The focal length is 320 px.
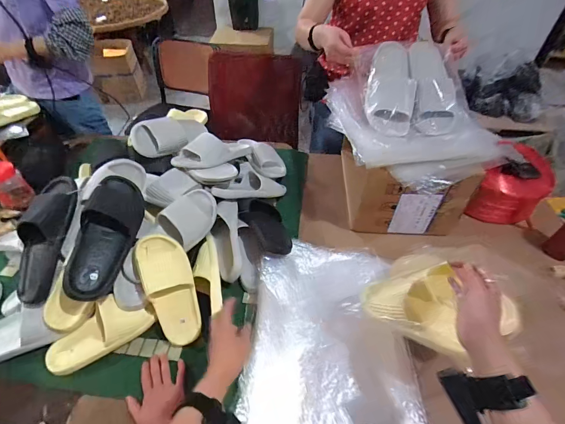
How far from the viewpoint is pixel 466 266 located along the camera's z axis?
1.522 ft

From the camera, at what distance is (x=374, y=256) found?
824 millimetres

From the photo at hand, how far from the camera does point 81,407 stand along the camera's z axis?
0.614 meters

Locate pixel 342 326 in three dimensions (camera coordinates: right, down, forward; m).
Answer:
(0.129, 0.245, 0.677)

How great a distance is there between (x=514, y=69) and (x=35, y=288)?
2.372 meters

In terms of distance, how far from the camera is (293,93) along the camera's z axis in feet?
4.494

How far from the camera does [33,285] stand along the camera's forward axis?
649 mm

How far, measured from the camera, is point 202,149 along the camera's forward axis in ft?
2.842

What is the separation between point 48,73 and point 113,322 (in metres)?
0.928

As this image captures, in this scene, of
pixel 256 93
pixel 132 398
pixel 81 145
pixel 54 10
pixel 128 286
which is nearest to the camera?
pixel 132 398

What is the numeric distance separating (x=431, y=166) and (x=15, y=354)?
987 mm

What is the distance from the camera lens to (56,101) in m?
1.123

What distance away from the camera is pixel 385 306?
2.034ft

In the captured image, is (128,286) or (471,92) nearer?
(128,286)

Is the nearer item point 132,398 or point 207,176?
point 132,398

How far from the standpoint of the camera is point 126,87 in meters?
2.302

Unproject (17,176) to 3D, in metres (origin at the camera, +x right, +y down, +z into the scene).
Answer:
(-0.778, -0.104, 0.929)

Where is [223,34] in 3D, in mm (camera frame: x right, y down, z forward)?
(-401, -1212, 2161)

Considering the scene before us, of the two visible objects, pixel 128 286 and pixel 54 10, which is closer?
pixel 128 286

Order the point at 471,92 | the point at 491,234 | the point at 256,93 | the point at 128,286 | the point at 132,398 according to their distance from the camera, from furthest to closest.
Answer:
1. the point at 471,92
2. the point at 256,93
3. the point at 491,234
4. the point at 128,286
5. the point at 132,398

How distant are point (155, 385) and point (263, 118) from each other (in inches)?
46.40

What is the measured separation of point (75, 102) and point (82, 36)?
0.874 feet

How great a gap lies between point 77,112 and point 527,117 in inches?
86.49
